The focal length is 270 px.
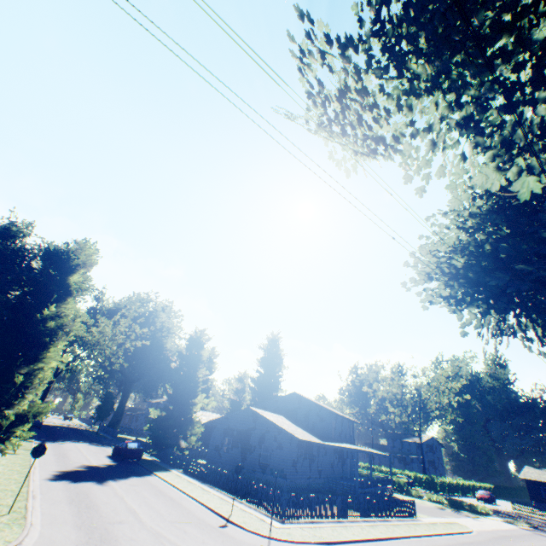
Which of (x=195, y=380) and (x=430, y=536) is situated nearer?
(x=430, y=536)

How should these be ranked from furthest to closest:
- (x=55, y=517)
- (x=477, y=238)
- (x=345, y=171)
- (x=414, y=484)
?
(x=414, y=484)
(x=55, y=517)
(x=477, y=238)
(x=345, y=171)

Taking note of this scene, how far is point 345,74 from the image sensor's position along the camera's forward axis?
5.37m

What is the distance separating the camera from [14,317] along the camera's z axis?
60.6 feet

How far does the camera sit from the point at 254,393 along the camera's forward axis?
193 ft

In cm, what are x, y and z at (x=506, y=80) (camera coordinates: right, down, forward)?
(474, -391, 555)

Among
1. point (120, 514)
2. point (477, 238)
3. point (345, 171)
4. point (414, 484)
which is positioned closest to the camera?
point (345, 171)

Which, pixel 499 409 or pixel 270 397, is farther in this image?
pixel 499 409

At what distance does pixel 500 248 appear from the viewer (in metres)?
7.87

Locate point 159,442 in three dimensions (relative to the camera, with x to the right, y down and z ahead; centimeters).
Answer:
(-1296, 1941, 3130)

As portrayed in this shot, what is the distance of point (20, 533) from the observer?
923cm

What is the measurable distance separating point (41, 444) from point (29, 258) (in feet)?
135

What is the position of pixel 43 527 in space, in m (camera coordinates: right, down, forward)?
(-8.59, 9.55, 10.23)

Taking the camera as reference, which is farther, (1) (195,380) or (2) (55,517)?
(1) (195,380)

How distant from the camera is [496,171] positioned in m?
6.35

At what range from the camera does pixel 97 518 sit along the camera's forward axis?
1192 cm

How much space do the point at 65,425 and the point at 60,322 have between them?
199ft

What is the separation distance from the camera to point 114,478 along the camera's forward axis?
19719 mm

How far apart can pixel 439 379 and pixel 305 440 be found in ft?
141

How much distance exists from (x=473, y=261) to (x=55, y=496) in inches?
862

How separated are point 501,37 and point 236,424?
3408 centimetres

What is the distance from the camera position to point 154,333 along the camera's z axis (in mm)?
60062

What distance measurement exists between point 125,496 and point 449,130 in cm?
2260
